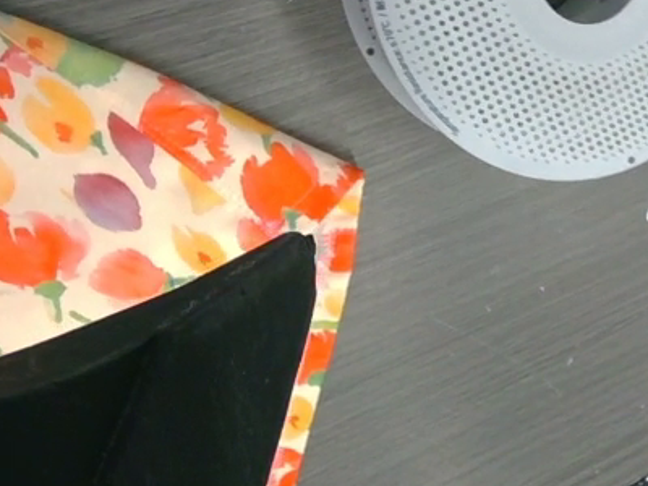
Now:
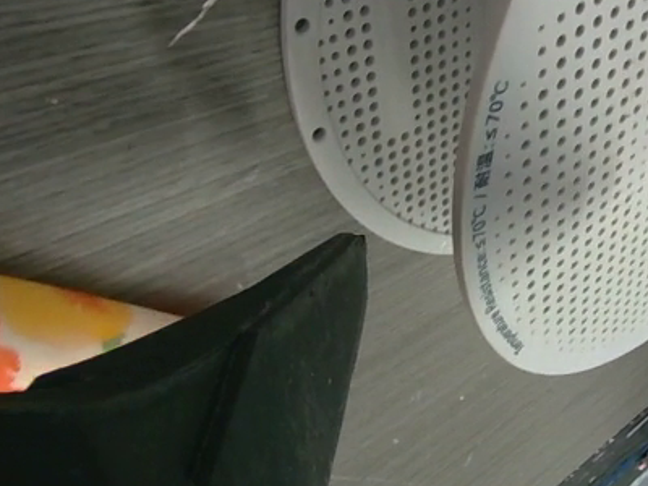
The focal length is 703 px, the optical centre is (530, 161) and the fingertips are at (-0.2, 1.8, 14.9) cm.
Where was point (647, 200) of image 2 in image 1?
[528, 44]
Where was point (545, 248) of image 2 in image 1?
[446, 59]
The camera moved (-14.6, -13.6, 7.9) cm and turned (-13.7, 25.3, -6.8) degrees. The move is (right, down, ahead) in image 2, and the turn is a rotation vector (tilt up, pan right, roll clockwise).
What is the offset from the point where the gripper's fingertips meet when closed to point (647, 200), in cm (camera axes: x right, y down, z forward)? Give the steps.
Same point in image 1: (528, 44)
Lens distortion: small
Corrected for the turn = (528, 44) rotated by (13.7, -25.3, 6.8) degrees = (210, -186)
Disparity in x = 210 - 647 = -437 px
Pixels from centre = 210 - 530 = -320 px
Depth = (focal length * move right - pixels from centre * move ahead) / disparity = (703 * (-14.6) - (-320) * 7.9) / (-437) = (-10263.8 - (-2528)) / (-437) = -7735.8 / (-437) = 17.7 cm
Right of the camera = (x - centre x) * depth / focal length = (647 - 530) * 17.7 / 703 = 2.9 cm
Down from the camera = (y - centre y) * depth / focal length = (200 - 161) * 17.7 / 703 = 1.0 cm
Offset = (right, down, depth) - fingertips = (2.9, 1.0, 17.7) - (-0.2, 1.8, 14.9) = (3.1, -0.8, 2.8) cm
Between the fingers? no
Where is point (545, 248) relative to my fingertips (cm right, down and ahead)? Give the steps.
Same point in image 1: (446, 59)
Lens distortion: small
Corrected for the turn = (446, 59) rotated by (13.7, -25.3, 6.8) degrees = (95, -194)
Disparity in x = 95 - 545 = -450 px
Pixels from centre = 95 - 530 = -435 px
Depth = (focal length * move right - pixels from centre * move ahead) / disparity = (703 * (-14.6) - (-435) * 7.9) / (-450) = (-10263.8 - (-3436.5)) / (-450) = -6827.3 / (-450) = 15.2 cm
Right of the camera = (x - centre x) * depth / focal length = (545 - 530) * 15.2 / 703 = 0.3 cm
Down from the camera = (y - centre y) * depth / focal length = (248 - 161) * 15.2 / 703 = 1.9 cm
Offset = (right, down, depth) - fingertips = (0.3, 1.9, 15.2) - (-0.2, 1.8, 14.9) = (0.5, 0.1, 0.3) cm
Between the fingers? yes
